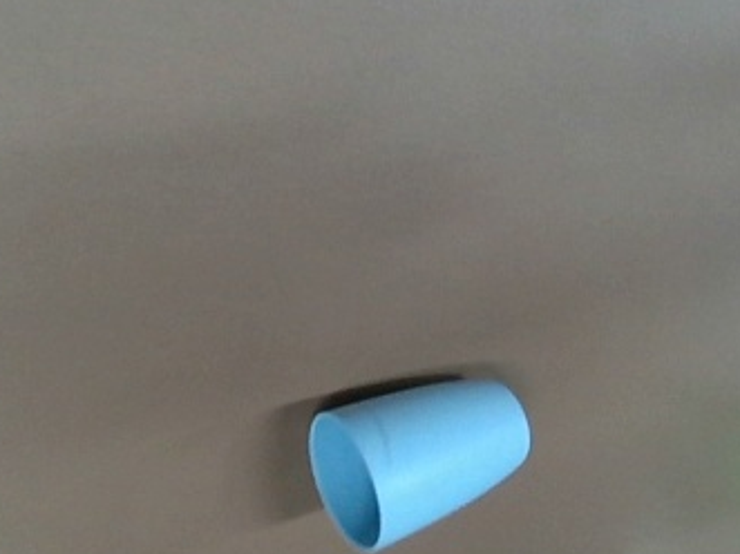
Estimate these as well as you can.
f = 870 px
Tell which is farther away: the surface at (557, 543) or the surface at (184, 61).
the surface at (557, 543)
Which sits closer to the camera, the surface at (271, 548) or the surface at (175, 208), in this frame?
the surface at (175, 208)
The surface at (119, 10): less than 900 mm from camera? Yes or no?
yes
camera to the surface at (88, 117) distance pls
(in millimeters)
approx. 363 mm
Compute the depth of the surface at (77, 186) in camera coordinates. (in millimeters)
approx. 371 mm
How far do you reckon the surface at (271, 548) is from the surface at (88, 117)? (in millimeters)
approx. 268 mm
